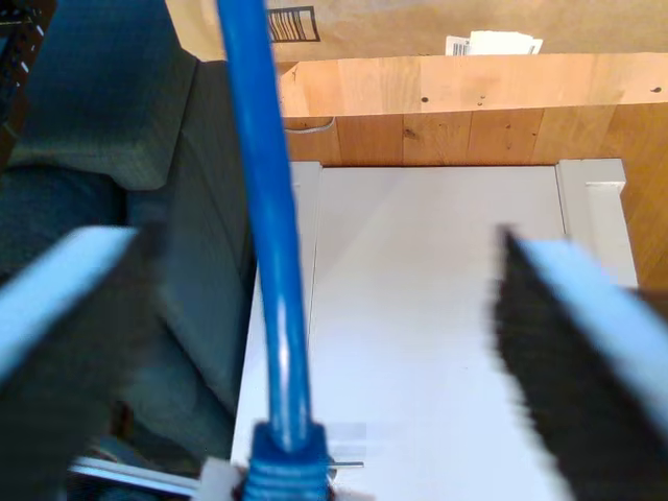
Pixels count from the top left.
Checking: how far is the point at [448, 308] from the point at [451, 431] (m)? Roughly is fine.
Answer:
0.3m
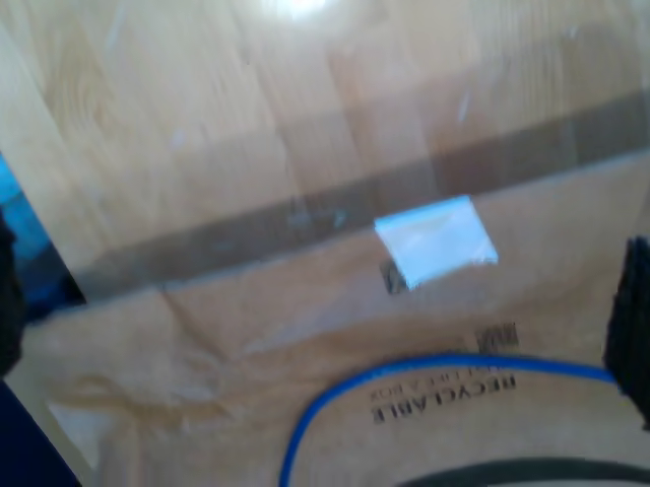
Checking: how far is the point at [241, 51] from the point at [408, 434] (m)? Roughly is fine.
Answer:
0.3m
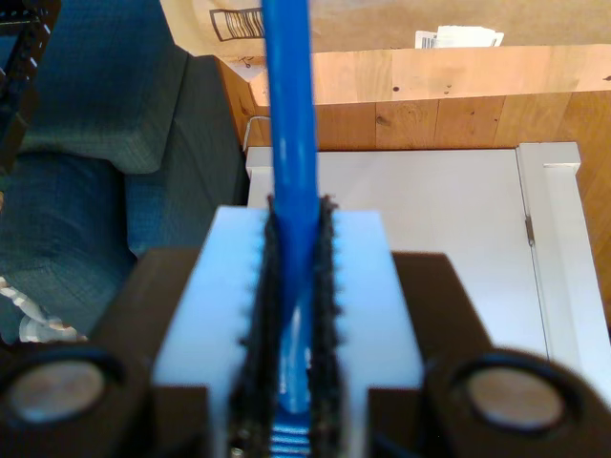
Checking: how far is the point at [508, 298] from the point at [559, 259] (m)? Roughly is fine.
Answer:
0.2m
